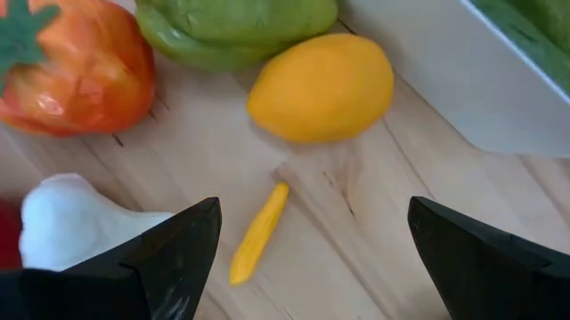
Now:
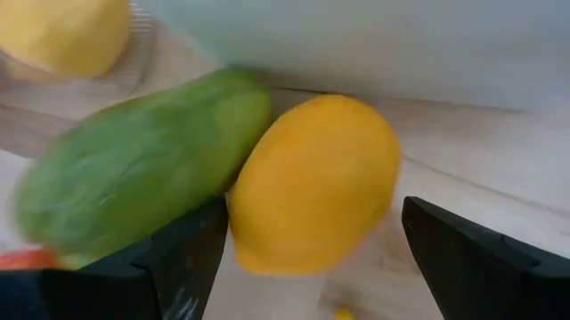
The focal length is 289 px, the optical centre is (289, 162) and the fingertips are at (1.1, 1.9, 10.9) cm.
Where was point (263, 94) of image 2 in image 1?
[334, 13]
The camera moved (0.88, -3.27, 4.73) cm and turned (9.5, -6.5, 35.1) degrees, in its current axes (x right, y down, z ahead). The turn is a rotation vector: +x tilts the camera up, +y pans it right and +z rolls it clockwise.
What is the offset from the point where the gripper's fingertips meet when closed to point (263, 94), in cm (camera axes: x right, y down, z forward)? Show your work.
In image 1: (334, 13)
Lens distortion: small, but the shift is too small to rely on once the turn is undone
Depth ≈ 12.0 cm
Right of the camera = (x − centre x) × depth / focal length = (263 − 289) × 12.0 / 289 = -1.1 cm
Down from the camera = (y − centre y) × depth / focal length = (94 − 162) × 12.0 / 289 = -2.8 cm
Offset = (right, down, depth) − fingertips = (-1.1, -2.8, 12.0) − (1.1, 1.9, 10.9) = (-2.2, -4.7, 1.1) cm
Between the fingers? no
